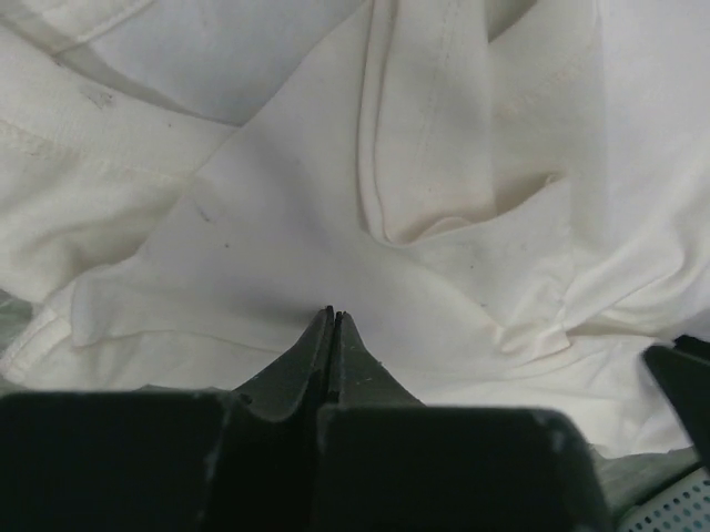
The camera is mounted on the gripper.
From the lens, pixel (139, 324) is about 15.6cm away.
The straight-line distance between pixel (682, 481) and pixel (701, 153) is 39.2cm.
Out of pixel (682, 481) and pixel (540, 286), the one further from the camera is pixel (682, 481).
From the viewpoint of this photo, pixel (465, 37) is 13.7cm away.
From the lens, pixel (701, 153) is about 19.4cm away.
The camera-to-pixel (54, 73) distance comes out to 11.8cm.
